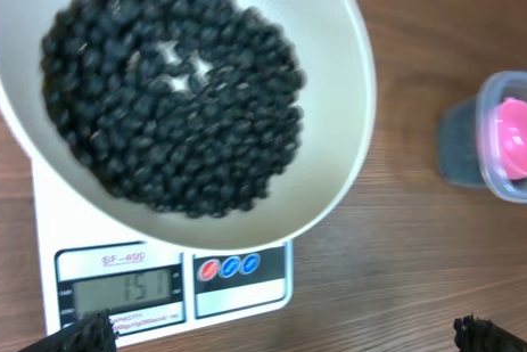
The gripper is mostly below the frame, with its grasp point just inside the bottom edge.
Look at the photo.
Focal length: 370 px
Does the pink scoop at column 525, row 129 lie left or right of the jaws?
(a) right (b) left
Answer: (a) right
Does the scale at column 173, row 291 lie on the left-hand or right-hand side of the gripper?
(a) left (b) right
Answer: (a) left
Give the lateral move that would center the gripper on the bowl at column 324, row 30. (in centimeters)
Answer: 1.7 cm right.
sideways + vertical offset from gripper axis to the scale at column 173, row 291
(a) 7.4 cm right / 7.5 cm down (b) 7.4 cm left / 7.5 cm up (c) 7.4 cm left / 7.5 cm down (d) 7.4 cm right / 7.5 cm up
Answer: (c) 7.4 cm left / 7.5 cm down
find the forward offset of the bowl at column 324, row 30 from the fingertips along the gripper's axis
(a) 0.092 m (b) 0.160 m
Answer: (b) 0.160 m
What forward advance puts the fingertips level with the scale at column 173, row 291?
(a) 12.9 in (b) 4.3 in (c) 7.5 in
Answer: (b) 4.3 in
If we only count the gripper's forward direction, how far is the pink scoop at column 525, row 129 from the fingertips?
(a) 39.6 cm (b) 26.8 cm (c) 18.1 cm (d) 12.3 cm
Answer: (b) 26.8 cm
